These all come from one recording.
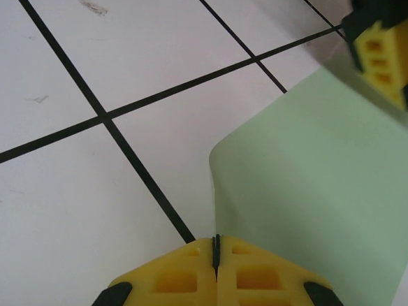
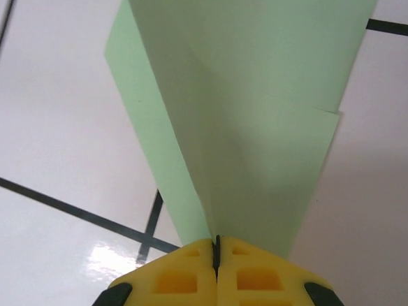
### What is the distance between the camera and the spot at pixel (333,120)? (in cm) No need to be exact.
10 cm

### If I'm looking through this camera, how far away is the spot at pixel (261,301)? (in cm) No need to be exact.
6 cm

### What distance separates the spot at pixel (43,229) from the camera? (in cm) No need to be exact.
12 cm

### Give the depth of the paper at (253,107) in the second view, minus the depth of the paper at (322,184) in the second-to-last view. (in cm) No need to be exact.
-4 cm

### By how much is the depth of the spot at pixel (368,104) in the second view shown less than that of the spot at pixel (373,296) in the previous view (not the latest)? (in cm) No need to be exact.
2 cm

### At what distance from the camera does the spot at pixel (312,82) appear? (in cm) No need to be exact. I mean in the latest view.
10 cm

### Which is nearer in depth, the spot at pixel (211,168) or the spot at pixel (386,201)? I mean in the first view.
the spot at pixel (211,168)

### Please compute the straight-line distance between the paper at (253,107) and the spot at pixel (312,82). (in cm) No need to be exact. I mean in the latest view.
2 cm

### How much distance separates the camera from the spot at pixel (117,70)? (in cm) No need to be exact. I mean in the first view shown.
13 cm

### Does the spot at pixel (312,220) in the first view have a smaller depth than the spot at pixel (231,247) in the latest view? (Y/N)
N

